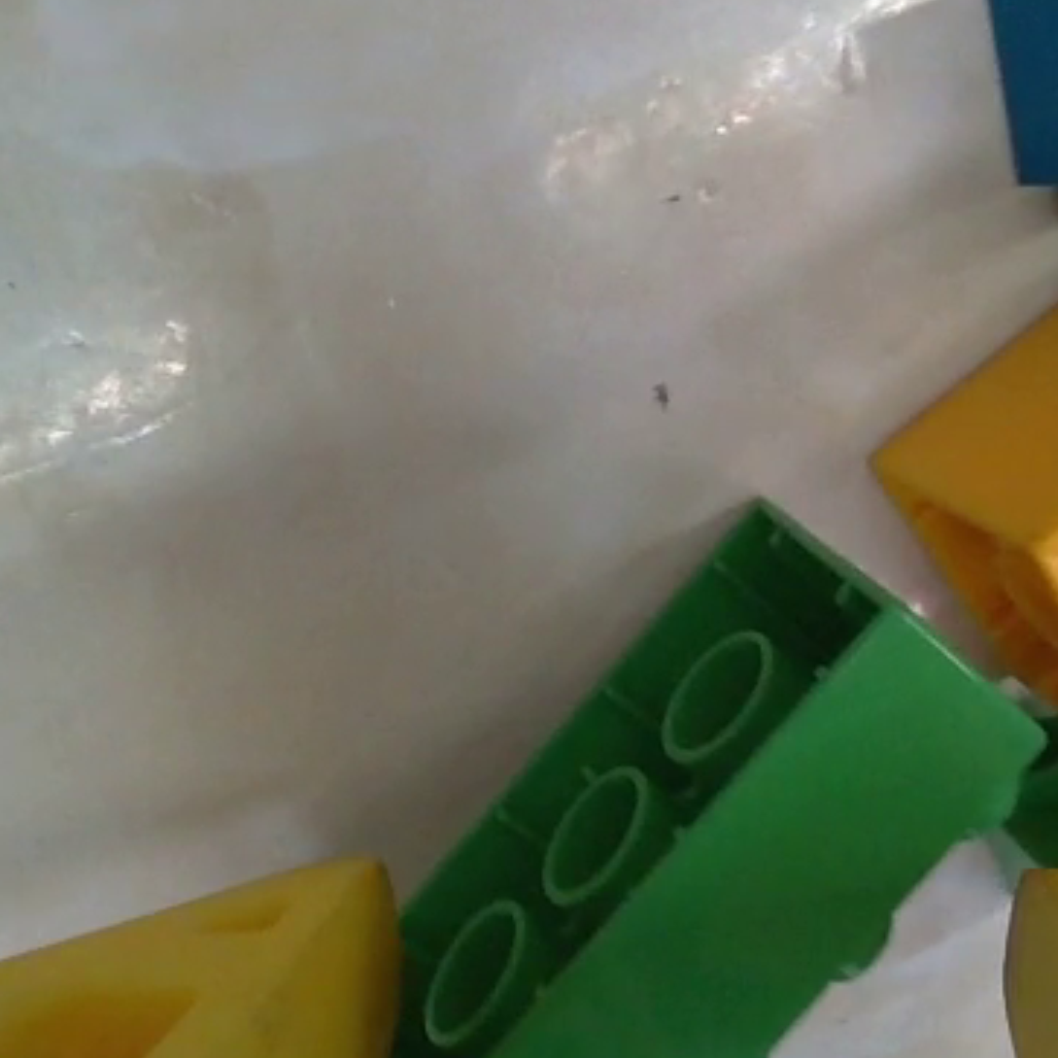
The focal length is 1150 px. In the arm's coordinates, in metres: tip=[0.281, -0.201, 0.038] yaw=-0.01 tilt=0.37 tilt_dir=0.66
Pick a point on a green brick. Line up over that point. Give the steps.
Green brick: at (657, 846)
Where the gripper would land: (704, 923)
Gap right in the image ≈ -0.005 m
Gap up in the image ≈ 0.010 m
Image right, in the arm's axes = (cos(yaw), sin(yaw)) = (cos(-0.01), sin(-0.01)) = (1.000, -0.010)
Image up, in the arm's axes = (-sin(yaw), cos(yaw)) = (0.010, 1.000)
Move = gap right × image right + gap up × image up = -0.005 × (1.000, -0.010) + 0.010 × (0.010, 1.000) = (-0.005, 0.010) m
Goal = tip + move = (0.281, -0.201) + (-0.005, 0.010) = (0.276, -0.191) m
Distance to move = √((-0.005)² + 0.010²) = 0.011 m
Lined up before the move (within 0.02 m)? 0.011 < 0.02, so yes
